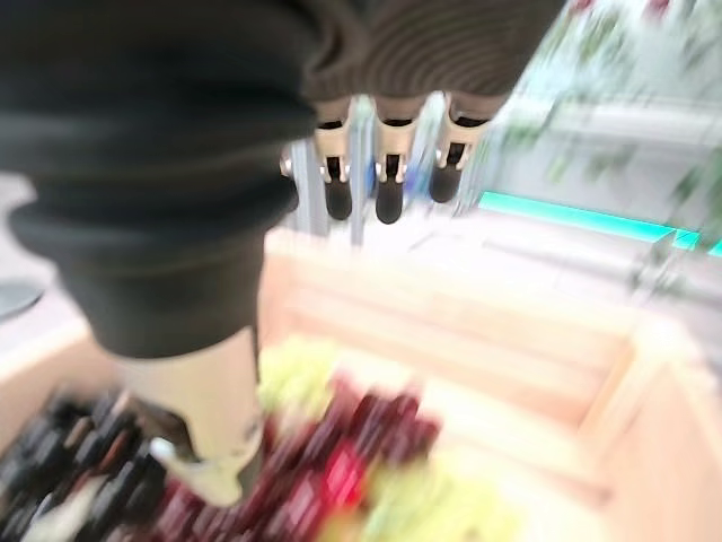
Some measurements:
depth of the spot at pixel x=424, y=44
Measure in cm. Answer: 6.7
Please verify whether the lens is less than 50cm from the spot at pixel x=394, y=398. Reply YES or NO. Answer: YES
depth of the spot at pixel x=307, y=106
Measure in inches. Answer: 2.4
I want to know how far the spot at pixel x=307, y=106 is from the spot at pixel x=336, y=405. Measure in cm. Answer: 26.3
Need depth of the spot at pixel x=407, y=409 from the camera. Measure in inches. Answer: 11.6
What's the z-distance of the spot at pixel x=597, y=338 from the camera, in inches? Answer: 11.9
